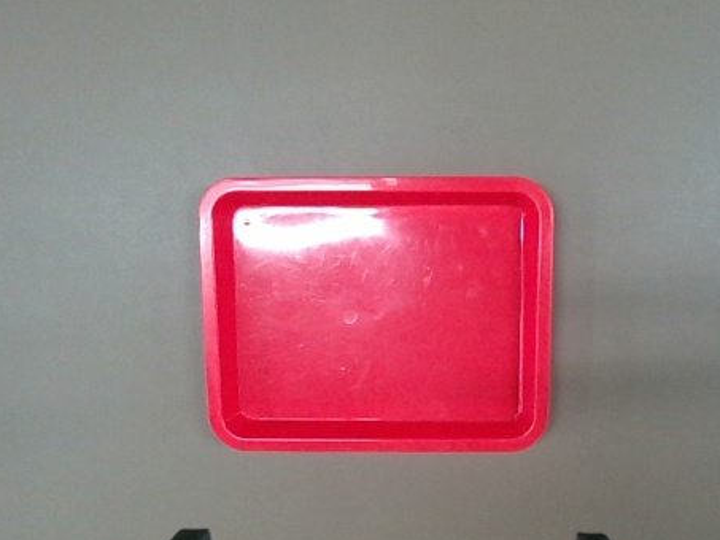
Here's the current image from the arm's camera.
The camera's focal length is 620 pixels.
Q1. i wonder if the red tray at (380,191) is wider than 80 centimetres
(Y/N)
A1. N

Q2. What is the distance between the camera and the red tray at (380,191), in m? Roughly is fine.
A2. 0.58 metres

